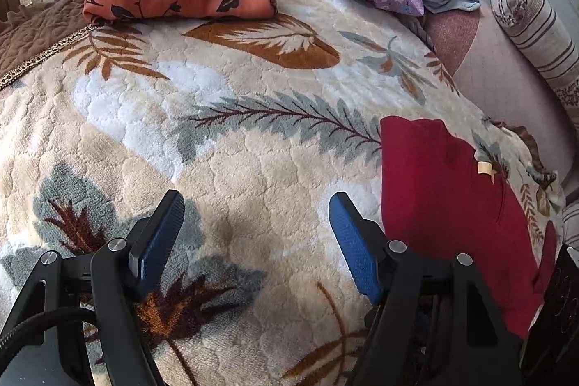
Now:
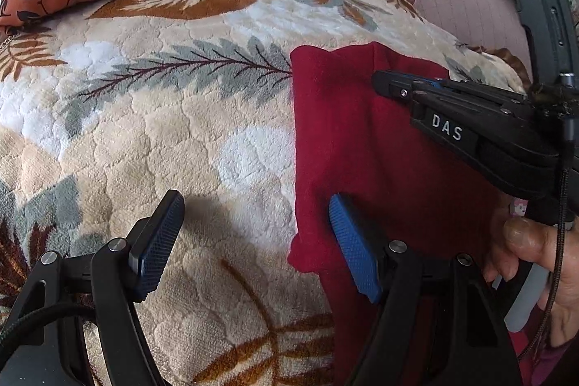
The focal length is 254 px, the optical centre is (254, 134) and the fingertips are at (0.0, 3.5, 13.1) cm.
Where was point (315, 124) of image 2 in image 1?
[400, 188]
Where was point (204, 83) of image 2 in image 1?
[307, 137]
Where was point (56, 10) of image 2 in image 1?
[151, 16]
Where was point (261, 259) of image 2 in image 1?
[342, 283]
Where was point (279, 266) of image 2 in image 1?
[352, 289]
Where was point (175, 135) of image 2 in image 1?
[287, 179]
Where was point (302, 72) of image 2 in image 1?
[392, 141]
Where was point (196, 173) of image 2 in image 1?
[302, 213]
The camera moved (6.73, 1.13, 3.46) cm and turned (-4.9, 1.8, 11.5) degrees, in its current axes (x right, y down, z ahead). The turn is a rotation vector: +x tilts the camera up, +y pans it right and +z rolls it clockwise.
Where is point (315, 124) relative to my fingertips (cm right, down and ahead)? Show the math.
Same point in image 1: (400, 188)
Lens distortion: too large to triangulate
Depth ≈ 13.9 cm
Right of the camera = (x - centre x) × depth / focal length = (315 - 254) × 13.9 / 254 = 3.3 cm
Down from the camera = (y - centre y) × depth / focal length = (124 - 134) × 13.9 / 254 = -0.5 cm
Offset = (right, down, depth) - fingertips = (3.3, -0.5, 13.9) - (0.0, 3.5, 13.1) = (3.3, -4.0, 0.8) cm
Is that point where the fingertips would close? no
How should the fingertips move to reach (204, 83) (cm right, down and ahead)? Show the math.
Same point in image 1: (307, 137)
Lens distortion: small
With the camera's turn undone = (307, 137) rotated by (4.9, -1.8, -11.5) degrees = (296, 106)
Shift in x = 296 - 204 = 92 px
Pixels from centre = 296 - 254 = 42 px
Depth = (focal length × move right - pixels from centre × move ahead) / shift = (254 × 6.73 - 42 × 3.46) / 92 = (1709.42 - 145.32) / 92 = 1564.1 / 92 = 17.0 cm
Right of the camera ≈ -3.5 cm
Down from the camera ≈ -3.5 cm
Offset = (right, down, depth) - fingertips = (-3.5, -3.5, 17.0) - (0.0, 3.5, 13.1) = (-3.5, -7.0, 3.9) cm
Is that point where the fingertips would close? no
